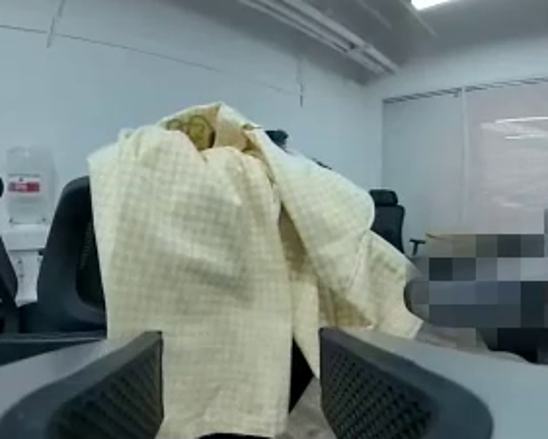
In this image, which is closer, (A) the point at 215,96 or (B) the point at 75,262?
(B) the point at 75,262

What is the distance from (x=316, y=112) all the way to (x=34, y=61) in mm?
2731

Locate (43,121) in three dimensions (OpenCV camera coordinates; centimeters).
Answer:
(-144.3, -59.5, 146.1)

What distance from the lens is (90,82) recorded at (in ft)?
5.32

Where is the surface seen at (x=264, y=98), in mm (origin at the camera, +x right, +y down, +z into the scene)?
(-78, -1152, 2661)

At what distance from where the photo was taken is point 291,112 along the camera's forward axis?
2.92 meters

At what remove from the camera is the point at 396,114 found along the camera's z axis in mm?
3572

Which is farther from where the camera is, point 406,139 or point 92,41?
point 406,139

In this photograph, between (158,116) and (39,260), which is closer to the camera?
(39,260)

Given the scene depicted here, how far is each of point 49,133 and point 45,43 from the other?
2.014ft

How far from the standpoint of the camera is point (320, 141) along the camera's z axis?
3.26m

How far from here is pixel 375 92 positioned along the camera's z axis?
3.73 metres

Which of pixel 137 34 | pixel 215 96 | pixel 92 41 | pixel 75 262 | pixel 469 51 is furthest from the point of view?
pixel 469 51

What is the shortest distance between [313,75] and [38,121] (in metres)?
2.76

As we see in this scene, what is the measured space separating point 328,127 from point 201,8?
1.91m

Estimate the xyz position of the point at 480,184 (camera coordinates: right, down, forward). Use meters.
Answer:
(2.275, -0.338, 2.932)

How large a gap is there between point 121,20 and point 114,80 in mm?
487

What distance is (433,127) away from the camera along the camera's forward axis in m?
3.24

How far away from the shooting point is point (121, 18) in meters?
1.67

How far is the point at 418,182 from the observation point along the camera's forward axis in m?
3.46

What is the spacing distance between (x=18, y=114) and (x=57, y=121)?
0.26m

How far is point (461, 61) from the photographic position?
2.88 meters

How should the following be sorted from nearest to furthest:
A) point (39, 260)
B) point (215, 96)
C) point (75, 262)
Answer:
point (75, 262) < point (39, 260) < point (215, 96)
